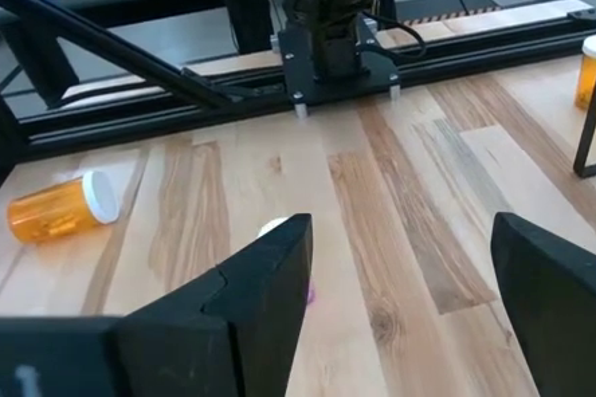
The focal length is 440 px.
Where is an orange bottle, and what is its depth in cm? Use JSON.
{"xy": [73, 207], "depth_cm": 34.7}
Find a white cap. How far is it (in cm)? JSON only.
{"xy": [104, 207], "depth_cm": 35.8}
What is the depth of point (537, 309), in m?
0.083
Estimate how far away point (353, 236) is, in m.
0.334
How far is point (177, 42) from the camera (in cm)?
245.5
